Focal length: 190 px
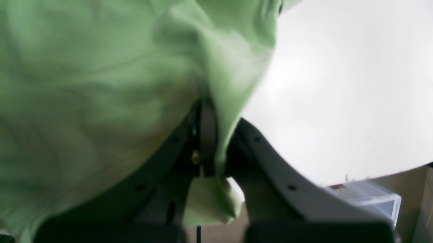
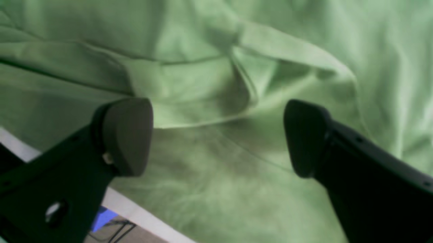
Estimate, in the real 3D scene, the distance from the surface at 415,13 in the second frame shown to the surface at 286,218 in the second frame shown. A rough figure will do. The distance is about 21 cm.
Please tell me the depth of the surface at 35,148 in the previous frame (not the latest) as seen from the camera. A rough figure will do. The surface at 35,148 in the previous frame (not the latest) sits about 12 cm away.
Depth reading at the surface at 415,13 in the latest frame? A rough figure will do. Around 15 cm.
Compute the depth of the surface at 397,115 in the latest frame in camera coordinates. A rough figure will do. Somewhere near 16 cm.
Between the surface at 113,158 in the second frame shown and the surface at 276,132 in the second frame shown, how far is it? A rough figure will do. approx 14 cm
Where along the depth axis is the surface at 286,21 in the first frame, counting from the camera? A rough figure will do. 15 cm, roughly.
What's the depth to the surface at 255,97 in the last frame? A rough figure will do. About 17 cm from the camera.
